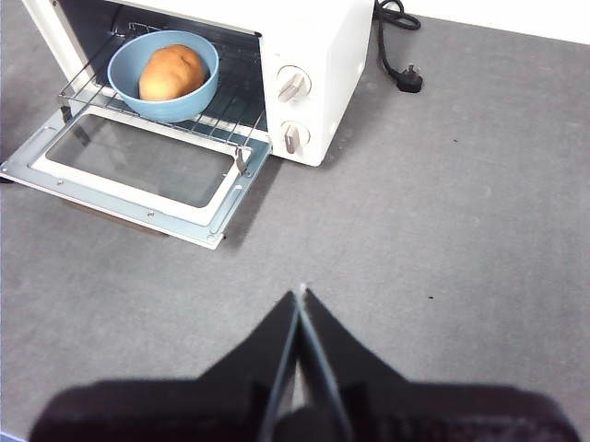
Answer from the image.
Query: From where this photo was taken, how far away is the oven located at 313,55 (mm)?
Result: 392mm
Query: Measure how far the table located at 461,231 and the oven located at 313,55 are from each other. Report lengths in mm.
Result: 275mm
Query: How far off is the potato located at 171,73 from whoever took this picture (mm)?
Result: 443mm
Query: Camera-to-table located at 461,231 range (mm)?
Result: 508mm
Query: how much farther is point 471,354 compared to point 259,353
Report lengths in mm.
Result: 342mm
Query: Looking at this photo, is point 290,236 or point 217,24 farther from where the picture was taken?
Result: point 290,236
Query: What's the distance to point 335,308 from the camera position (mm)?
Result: 456mm
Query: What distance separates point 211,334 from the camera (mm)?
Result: 439mm
